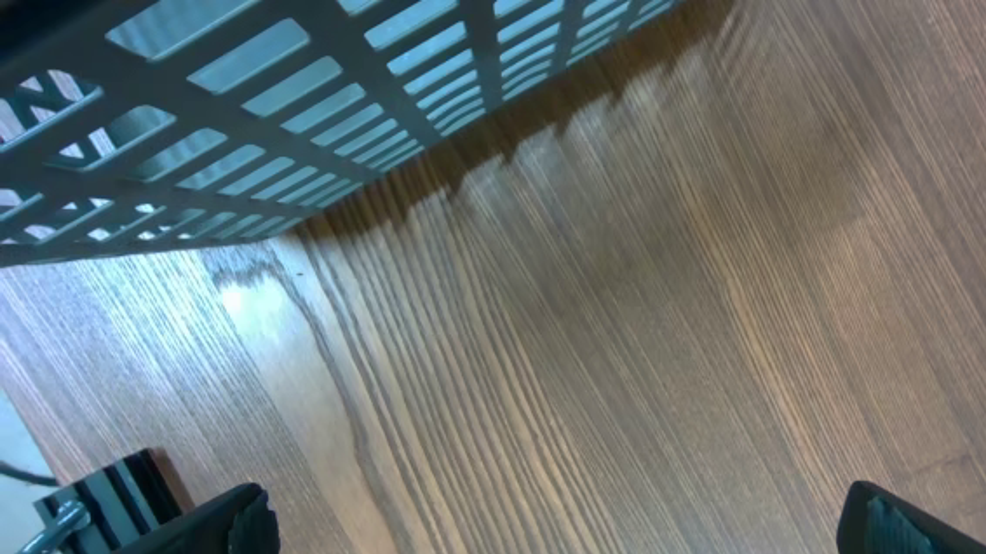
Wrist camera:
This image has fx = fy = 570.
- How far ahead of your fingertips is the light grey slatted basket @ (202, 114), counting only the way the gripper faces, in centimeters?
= 7.3
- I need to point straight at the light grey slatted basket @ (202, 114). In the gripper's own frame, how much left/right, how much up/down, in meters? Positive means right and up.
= [-0.086, 0.056]
